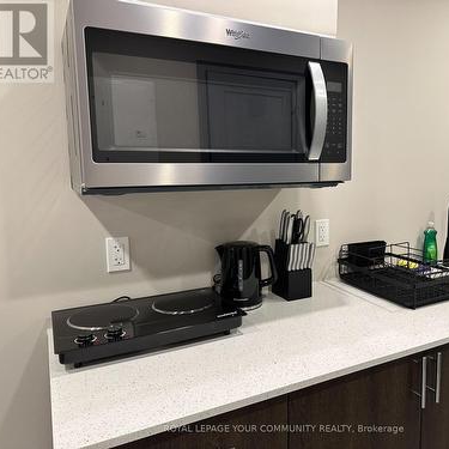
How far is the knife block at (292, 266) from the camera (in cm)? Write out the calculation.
Edge pixels: (294, 243), (291, 300)
Actual span ≈ 21.2 cm
Span in pixels = √((294 − 291)² + (300 − 243)²) = 57 px
Focal length ≈ 430 px
Depth = focal length × actual span / span in pixels = 430 × 21.2 / 57 = 159.9 cm
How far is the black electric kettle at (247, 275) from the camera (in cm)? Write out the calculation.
Edge pixels: (244, 240), (244, 311)
Actual span ≈ 24.1 cm
Span in pixels = 311 − 240 = 71 px
Depth = focal length × actual span / span in pixels = 430 × 24.1 / 71 = 146.0 cm
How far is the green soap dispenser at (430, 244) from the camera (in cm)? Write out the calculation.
Edge pixels: (430, 221), (430, 262)
Actual span ≈ 20.1 cm
Span in pixels = 262 − 221 = 41 px
Depth = focal length × actual span / span in pixels = 430 × 20.1 / 41 = 210.8 cm
